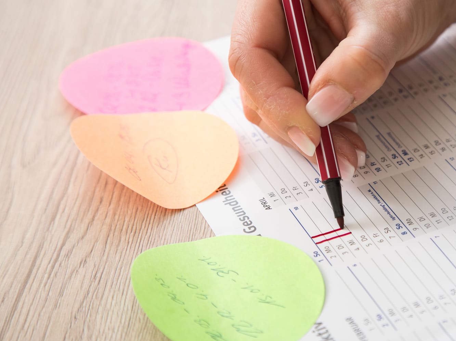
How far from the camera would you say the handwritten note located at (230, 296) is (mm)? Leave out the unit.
242
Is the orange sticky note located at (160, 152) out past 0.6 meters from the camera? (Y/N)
N
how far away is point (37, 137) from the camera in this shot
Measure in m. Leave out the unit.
0.301
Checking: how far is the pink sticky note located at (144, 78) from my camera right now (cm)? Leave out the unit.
32.5
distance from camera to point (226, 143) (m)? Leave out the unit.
0.294
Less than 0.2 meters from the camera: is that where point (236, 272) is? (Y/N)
N
